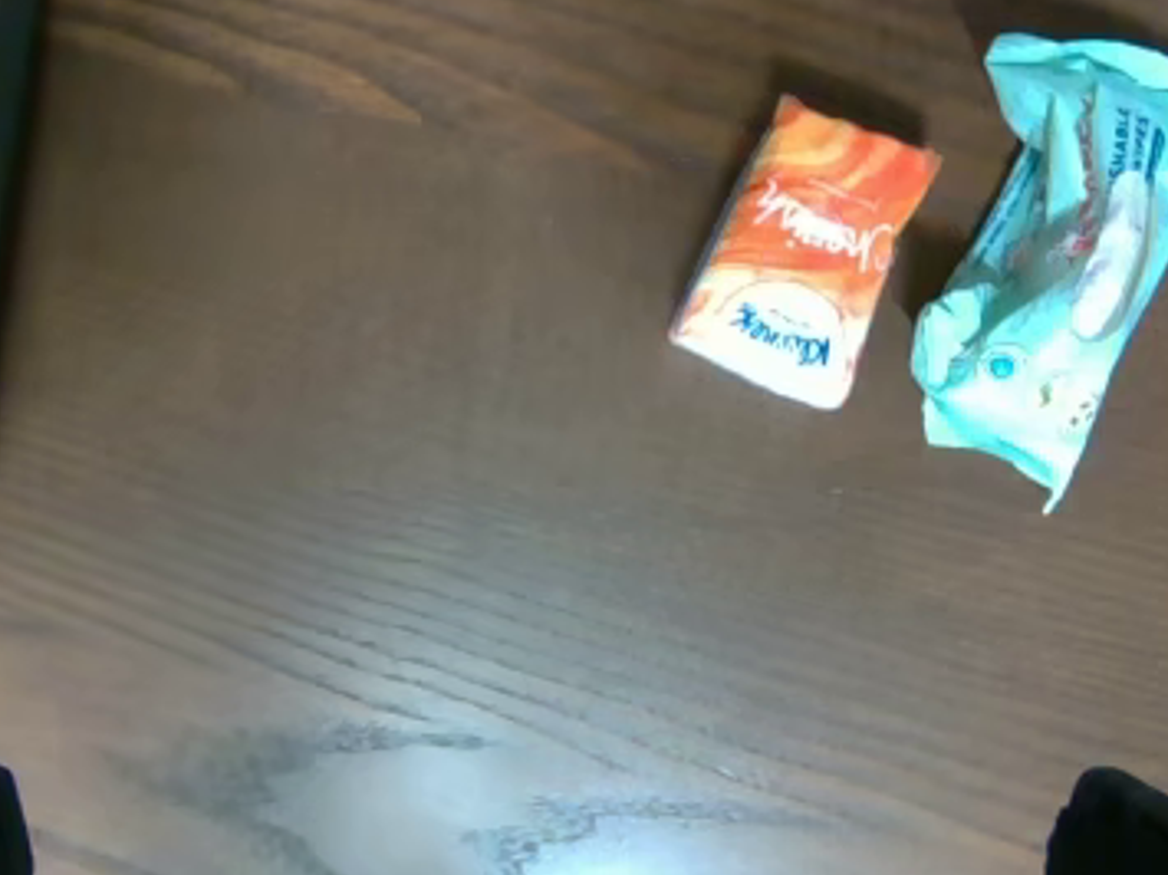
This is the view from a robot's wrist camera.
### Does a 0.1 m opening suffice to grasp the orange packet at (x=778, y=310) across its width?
Yes.

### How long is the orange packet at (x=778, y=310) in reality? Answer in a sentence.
I'd put the orange packet at (x=778, y=310) at 0.073 m.

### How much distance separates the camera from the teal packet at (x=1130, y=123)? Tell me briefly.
Roughly 0.269 m from the viewpoint.

